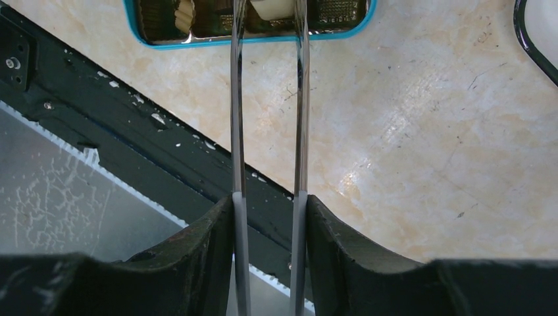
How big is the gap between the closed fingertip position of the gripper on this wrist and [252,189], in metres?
0.174

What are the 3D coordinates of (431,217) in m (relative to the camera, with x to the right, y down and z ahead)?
(0.153, 0.058, 0.283)

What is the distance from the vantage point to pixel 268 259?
0.352m

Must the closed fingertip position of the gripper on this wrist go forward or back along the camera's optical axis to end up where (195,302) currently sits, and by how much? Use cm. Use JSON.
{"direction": "back", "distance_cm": 8.3}

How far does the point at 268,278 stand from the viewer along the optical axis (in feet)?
1.202

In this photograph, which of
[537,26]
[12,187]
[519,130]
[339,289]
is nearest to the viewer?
[339,289]

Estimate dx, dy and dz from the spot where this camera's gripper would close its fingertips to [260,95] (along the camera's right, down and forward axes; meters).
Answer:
(-0.014, -0.083, 0.127)

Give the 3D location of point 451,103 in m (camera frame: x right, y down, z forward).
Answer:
(0.145, -0.047, 0.238)

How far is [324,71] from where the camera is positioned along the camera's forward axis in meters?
0.253

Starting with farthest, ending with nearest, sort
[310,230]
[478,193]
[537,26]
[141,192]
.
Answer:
[141,192] → [478,193] → [537,26] → [310,230]

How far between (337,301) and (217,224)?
0.162ft

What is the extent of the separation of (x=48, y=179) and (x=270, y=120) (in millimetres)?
340

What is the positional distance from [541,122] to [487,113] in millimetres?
40

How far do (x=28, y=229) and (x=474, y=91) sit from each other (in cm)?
62.7

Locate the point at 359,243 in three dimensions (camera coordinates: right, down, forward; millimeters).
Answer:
(24, 25, 84)

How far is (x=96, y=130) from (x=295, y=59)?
255 millimetres

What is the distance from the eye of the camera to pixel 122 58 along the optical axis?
297mm

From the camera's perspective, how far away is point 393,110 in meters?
0.252

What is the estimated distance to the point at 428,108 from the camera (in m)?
0.243

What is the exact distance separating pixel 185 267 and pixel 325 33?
184 mm

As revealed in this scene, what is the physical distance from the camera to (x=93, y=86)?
1.046 feet

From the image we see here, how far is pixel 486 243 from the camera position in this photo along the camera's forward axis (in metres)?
0.280

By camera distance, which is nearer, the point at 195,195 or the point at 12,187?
the point at 195,195

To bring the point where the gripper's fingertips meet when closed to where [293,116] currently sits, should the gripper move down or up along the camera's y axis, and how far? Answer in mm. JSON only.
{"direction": "up", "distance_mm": 63}

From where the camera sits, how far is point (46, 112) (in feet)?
1.135

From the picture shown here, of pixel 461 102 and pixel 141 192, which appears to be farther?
pixel 141 192
